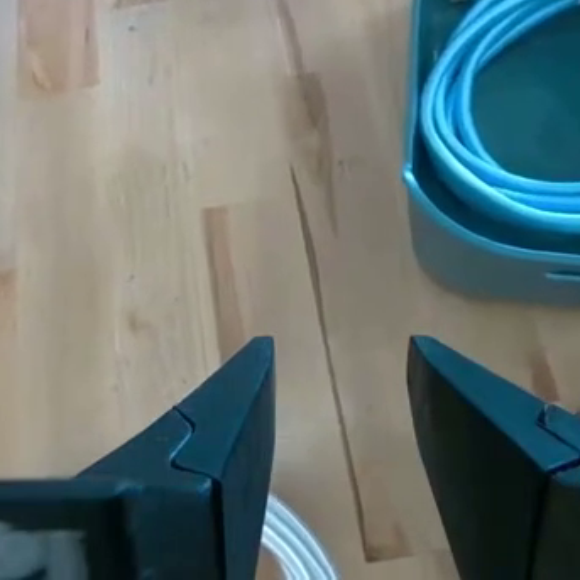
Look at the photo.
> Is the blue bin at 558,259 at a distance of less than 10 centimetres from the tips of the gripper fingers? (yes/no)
yes
